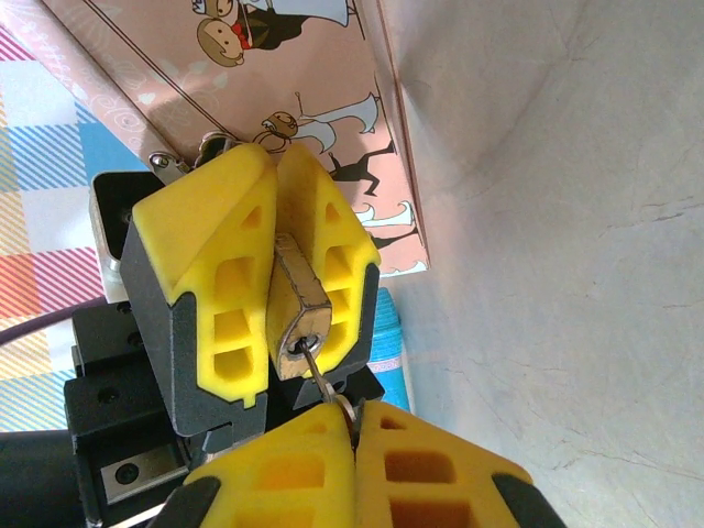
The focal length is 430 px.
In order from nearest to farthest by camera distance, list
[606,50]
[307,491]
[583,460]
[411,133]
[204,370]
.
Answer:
1. [307,491]
2. [204,370]
3. [606,50]
4. [583,460]
5. [411,133]

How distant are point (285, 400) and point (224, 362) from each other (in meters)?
0.035

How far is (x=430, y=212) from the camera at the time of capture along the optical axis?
0.295 metres

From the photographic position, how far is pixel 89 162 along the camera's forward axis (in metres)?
0.615

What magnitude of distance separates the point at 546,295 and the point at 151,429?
0.163 metres

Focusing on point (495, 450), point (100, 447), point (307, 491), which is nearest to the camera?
point (307, 491)

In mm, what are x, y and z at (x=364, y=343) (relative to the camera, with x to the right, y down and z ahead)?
(6, 24, 134)

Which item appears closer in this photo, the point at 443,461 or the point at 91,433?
the point at 443,461

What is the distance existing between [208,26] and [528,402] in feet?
0.679

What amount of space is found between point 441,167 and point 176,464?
0.717 ft

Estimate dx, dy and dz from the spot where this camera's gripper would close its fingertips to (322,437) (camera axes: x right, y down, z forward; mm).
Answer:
(-6, -5, -18)

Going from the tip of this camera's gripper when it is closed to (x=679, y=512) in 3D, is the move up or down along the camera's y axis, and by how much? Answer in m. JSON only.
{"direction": "down", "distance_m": 0.045}

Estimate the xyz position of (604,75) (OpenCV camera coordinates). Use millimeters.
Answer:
(88, -65, 146)

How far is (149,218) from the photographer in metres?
0.105

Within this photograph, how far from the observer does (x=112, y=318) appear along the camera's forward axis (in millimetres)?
143

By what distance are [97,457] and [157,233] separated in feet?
0.229

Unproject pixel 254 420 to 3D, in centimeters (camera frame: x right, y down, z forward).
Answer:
(-2.5, 4.2, 11.8)

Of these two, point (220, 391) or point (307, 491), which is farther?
point (220, 391)

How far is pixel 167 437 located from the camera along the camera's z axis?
130 millimetres

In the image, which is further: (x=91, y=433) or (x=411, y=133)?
(x=411, y=133)

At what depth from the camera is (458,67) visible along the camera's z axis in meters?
0.236

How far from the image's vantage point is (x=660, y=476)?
0.475 ft

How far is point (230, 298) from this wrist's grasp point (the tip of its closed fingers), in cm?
4.1

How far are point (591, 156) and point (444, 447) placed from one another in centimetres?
13.2

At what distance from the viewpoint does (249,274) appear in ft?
0.339

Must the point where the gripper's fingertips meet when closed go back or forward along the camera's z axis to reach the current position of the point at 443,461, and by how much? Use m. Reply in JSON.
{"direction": "back", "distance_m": 0.023}

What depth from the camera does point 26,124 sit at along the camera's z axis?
0.593 m
